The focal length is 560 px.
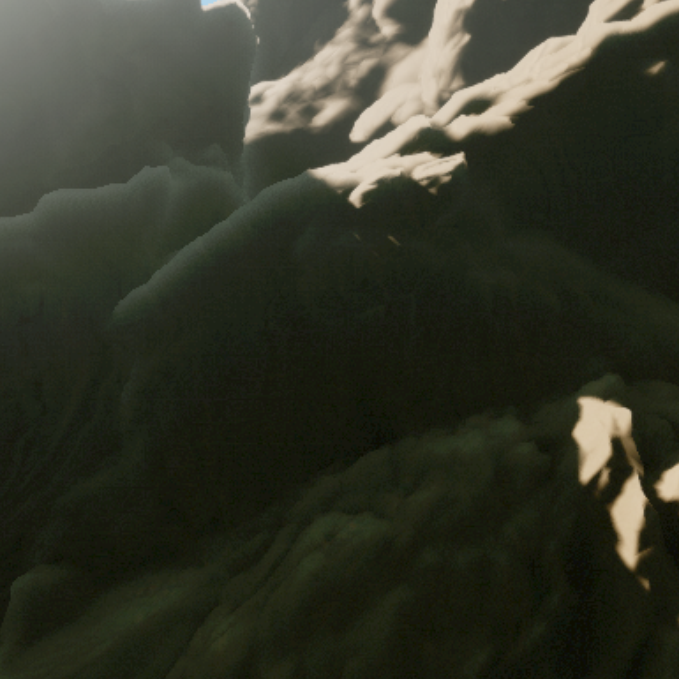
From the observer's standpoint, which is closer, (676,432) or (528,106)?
(676,432)

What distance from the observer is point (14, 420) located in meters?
17.7

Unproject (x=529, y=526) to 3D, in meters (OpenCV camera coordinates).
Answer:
(3.98, 3.86, 12.93)

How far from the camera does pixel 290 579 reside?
14.2 meters

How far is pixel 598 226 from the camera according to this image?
22.4 m

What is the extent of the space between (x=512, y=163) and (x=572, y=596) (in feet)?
52.5

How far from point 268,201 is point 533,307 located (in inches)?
398

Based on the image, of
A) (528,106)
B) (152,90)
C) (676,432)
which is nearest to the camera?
(676,432)

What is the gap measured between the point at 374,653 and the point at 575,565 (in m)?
4.44

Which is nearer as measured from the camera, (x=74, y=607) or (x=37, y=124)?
(x=74, y=607)

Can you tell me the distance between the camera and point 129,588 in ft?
56.3

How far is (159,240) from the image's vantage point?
1119 inches

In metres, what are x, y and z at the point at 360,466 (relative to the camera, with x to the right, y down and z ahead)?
(0.54, 3.58, 17.17)

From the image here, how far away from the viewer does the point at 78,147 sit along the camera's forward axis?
3676 centimetres

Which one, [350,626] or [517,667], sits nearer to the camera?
[517,667]

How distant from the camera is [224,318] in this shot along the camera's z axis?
64.7 feet

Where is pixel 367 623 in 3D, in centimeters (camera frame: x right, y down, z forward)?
(52, 585, 1277)

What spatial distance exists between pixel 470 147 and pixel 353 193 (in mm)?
5269

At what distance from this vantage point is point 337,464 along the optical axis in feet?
60.8

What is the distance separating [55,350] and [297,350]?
27.9 ft

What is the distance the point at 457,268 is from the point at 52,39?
32.7 metres

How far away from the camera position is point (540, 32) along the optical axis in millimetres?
61232

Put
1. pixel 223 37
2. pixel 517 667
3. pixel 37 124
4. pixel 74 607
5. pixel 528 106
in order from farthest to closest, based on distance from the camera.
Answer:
1. pixel 223 37
2. pixel 37 124
3. pixel 528 106
4. pixel 74 607
5. pixel 517 667
